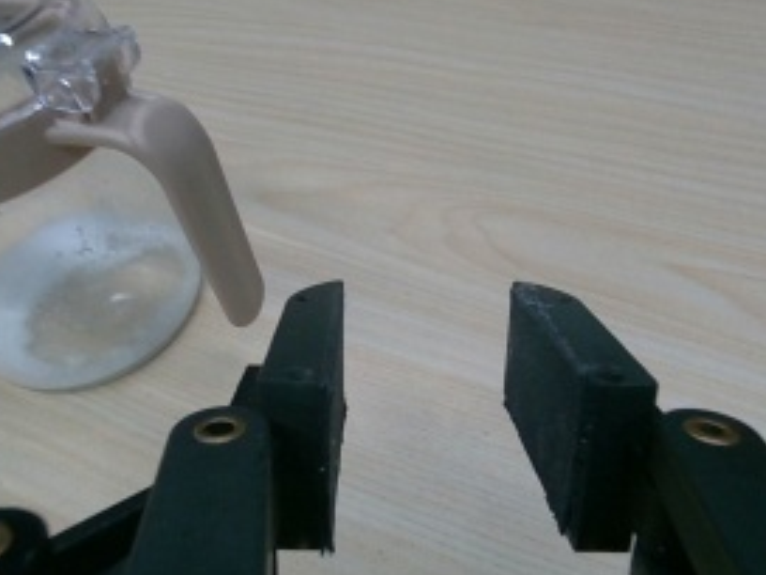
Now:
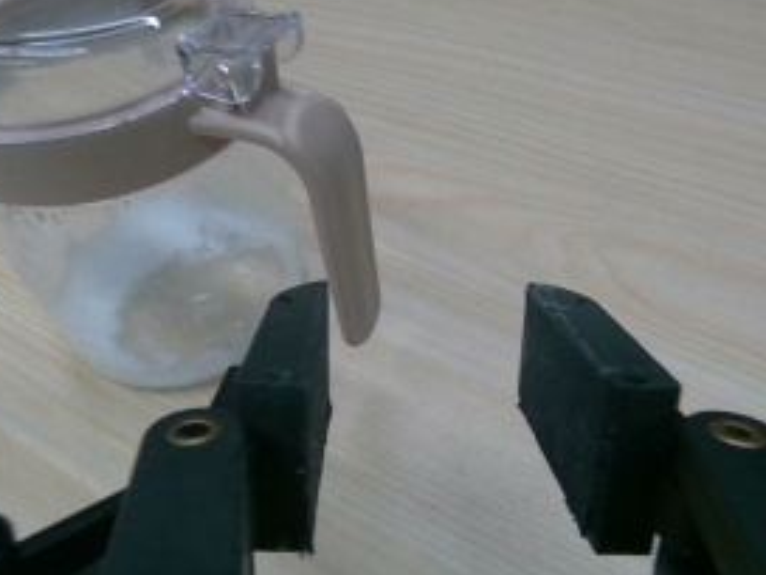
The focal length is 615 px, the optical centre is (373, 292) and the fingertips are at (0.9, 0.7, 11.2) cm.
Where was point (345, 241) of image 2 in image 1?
[210, 230]
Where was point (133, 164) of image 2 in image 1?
out of view
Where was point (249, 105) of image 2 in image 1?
[97, 114]
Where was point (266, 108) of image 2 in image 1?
[114, 115]
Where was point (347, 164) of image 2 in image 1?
[199, 160]
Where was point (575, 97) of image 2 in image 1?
[454, 82]
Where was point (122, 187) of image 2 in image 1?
out of view
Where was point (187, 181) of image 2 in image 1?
[56, 188]
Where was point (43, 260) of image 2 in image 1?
out of view
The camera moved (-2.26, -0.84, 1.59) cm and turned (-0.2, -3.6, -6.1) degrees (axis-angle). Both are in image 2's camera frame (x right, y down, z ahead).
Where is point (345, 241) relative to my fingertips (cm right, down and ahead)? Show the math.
Match in image 1: (210, 230)
Lens distortion: small
Without the rotation = (210, 230) rotated by (0.2, 3.6, 6.1) degrees = (258, 214)
Shift in x = 258 − 345 = -87 px
Pixels from centre = 258 − 373 = -115 px
Depth = (focal length × move right − pixels from centre × move ahead) / shift = (615 × (-2.26) − (-115) × 1.59) / (-87) = (-1389.9 − (-182.85)) / (-87) = -1207.05 / (-87) = 13.9 cm
Right of the camera = (x − centre x) × depth / focal length = (345 − 373) × 13.9 / 615 = -0.6 cm
Down from the camera = (y − centre y) × depth / focal length = (241 − 292) × 13.9 / 615 = -1.2 cm
Offset = (right, down, depth) − fingertips = (-0.6, -1.2, 13.9) − (0.9, 0.7, 11.2) = (-1.5, -1.9, 2.7) cm
Between the fingers? no
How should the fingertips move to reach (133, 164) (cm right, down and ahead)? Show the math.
Match in image 1: out of view, so can't triangulate
Depth by eye ≈ 12.6 cm
Right of the camera = (x − centre x) × depth / focal length = (133 − 373) × 12.6 / 615 = -4.9 cm
Down from the camera = (y − centre y) × depth / focal length = (164 − 292) × 12.6 / 615 = -2.6 cm
Offset = (right, down, depth) − fingertips = (-4.9, -2.6, 12.6) − (0.9, 0.7, 11.2) = (-5.8, -3.3, 1.4) cm
Between the fingers? no
